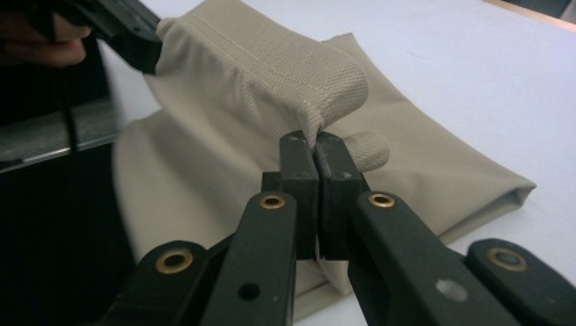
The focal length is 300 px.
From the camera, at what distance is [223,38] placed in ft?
0.443

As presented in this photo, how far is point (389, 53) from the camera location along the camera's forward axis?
0.983ft

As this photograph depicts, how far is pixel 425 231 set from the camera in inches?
2.43

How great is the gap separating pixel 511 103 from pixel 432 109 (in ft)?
0.229

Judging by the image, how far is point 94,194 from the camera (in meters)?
0.179

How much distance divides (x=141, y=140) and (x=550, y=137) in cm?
29.0

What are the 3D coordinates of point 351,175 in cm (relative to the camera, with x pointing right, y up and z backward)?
(1.7, -0.4, -8.0)

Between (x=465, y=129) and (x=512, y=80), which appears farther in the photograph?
(x=512, y=80)

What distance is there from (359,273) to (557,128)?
238 millimetres

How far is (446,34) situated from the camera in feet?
1.103

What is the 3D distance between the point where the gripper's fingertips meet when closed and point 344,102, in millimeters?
32

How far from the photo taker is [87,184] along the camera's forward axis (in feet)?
0.609

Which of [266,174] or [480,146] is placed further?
[480,146]

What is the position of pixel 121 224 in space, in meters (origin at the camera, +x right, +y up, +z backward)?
(-0.092, -0.035, -0.164)

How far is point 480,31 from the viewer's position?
1.131 feet

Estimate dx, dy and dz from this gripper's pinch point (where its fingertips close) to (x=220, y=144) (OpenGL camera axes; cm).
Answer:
(-3.8, 1.5, -1.8)

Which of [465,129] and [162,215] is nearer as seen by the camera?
[162,215]

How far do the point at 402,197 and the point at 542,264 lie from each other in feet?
0.384

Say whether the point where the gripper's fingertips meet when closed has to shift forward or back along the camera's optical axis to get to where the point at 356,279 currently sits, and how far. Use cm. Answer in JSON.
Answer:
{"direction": "back", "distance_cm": 3.5}

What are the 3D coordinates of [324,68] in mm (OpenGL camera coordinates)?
(14, 36, -112)

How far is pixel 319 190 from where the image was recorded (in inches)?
3.36

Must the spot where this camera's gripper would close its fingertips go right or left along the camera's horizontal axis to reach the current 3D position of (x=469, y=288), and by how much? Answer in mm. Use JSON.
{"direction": "right", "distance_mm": 21}

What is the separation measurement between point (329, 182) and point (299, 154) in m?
0.018

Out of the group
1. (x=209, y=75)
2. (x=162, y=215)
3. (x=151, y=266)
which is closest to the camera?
(x=151, y=266)

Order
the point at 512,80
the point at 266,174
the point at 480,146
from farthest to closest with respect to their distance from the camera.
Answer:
the point at 512,80, the point at 480,146, the point at 266,174

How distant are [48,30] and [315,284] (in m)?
0.222

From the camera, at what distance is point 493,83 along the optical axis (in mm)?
263
